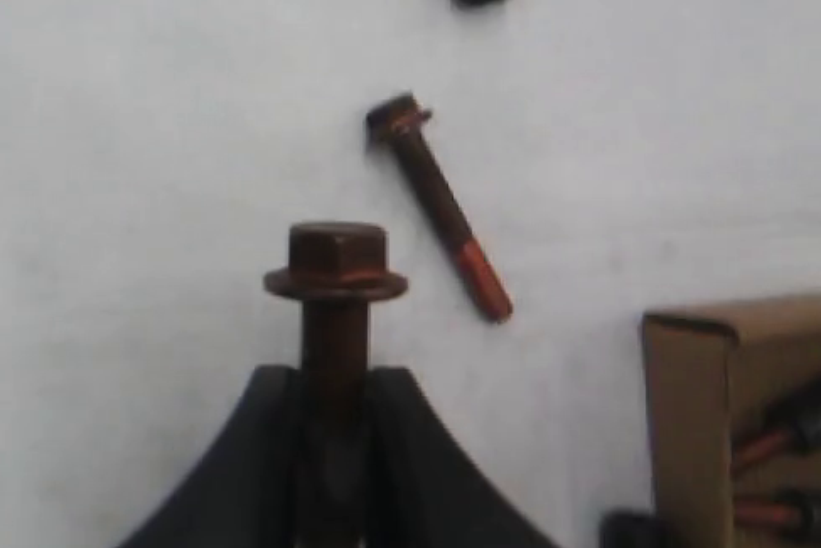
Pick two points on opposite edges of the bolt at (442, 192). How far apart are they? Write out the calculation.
Real span ≈ 6.7 cm
Edges: (386, 103), (508, 295)
Span in the image = sqrt((508 - 386)^2 + (295 - 103)^2) = 227 px
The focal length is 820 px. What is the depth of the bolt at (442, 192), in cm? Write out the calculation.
Distance from the camera = focal length * real span / span in the image = 820 * 6.7 / 227 = 24.2 cm
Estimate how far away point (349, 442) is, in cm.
11.1
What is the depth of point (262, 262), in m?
0.228
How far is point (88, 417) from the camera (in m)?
0.217
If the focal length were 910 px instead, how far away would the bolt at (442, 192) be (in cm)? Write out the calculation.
Distance from the camera = focal length * real span / span in the image = 910 * 6.7 / 227 = 26.9 cm
